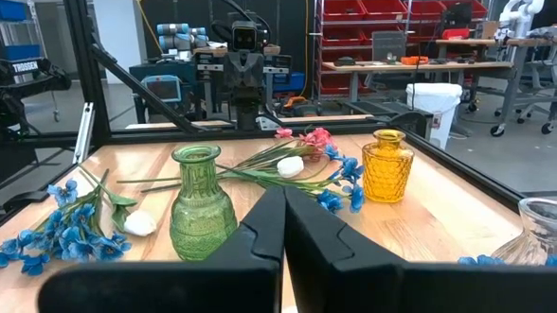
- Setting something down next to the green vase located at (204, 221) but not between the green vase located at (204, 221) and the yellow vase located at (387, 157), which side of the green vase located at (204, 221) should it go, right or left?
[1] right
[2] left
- [2] left
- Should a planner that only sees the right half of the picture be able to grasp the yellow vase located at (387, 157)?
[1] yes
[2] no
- [1] yes
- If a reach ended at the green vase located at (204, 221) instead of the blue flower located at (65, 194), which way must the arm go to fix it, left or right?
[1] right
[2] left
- [2] left
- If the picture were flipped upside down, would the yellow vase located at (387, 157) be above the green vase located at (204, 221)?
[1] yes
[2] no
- [2] no
